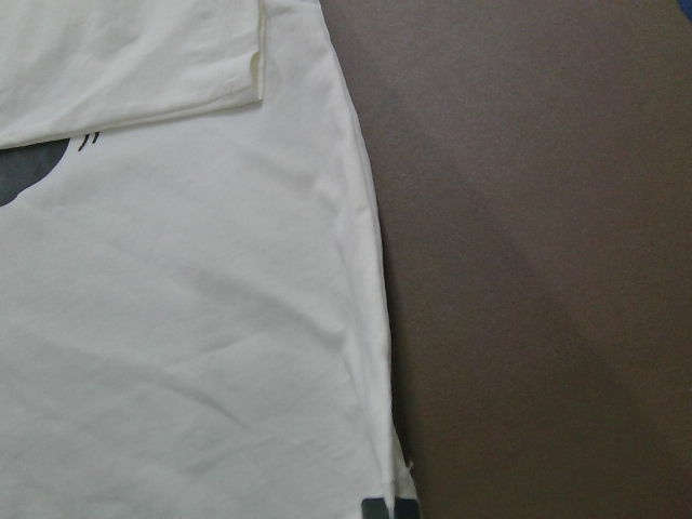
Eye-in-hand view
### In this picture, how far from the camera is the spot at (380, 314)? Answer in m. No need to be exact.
0.22 metres

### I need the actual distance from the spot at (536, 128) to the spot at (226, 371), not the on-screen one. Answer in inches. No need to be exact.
8 inches

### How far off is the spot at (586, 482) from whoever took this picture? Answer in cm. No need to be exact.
20 centimetres

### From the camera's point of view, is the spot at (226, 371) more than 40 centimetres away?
No

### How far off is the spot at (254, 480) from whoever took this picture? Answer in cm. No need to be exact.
23 centimetres

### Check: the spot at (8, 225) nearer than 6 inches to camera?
No

